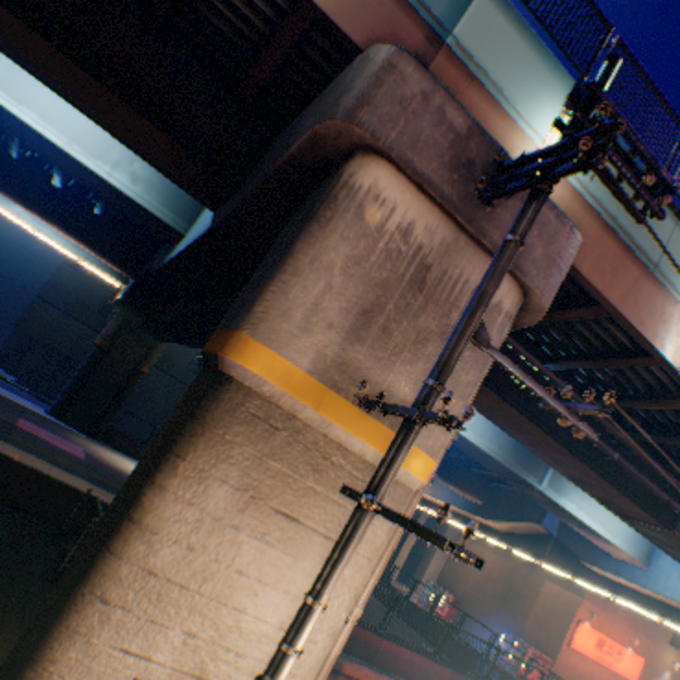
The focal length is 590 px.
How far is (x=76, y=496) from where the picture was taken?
14.7 metres

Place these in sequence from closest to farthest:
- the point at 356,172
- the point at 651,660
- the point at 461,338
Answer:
the point at 461,338 < the point at 356,172 < the point at 651,660

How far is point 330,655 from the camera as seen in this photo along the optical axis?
7721 millimetres

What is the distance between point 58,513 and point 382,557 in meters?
9.72

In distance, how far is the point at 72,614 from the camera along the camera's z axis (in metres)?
6.22

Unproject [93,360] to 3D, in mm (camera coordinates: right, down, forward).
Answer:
(-13777, 1188, 35013)

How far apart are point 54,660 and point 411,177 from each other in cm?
665

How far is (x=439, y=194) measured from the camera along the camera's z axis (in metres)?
7.71

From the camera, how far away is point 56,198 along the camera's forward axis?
2505cm

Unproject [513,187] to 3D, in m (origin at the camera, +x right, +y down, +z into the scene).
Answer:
(1.98, -1.73, 6.55)

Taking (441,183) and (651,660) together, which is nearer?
(441,183)

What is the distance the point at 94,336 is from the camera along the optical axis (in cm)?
4549

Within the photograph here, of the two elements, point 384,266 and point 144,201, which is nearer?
point 384,266

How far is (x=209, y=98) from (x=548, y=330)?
27.5ft

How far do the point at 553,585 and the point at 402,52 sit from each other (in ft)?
113

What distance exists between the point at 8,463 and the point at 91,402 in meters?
21.4

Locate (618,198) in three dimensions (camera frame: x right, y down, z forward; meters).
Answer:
(3.49, -1.77, 7.10)

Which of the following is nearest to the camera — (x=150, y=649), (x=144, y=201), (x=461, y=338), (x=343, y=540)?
(x=343, y=540)

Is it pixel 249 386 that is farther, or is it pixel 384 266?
pixel 384 266

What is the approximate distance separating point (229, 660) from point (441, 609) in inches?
1447

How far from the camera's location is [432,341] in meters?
7.76

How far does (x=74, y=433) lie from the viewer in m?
32.1

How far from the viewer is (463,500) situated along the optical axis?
34971 millimetres
